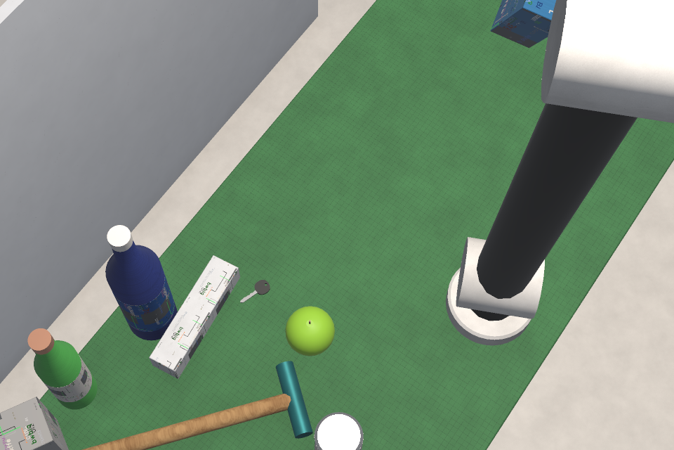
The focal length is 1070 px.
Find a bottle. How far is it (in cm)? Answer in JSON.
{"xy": [62, 370], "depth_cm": 143.1}
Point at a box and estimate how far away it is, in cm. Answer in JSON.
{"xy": [195, 317], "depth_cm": 158.8}
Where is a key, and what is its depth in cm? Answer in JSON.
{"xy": [258, 290], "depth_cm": 164.7}
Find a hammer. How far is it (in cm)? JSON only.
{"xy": [228, 417], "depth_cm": 154.0}
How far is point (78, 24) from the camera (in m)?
1.72
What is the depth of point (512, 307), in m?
1.51
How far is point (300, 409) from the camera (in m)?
1.55
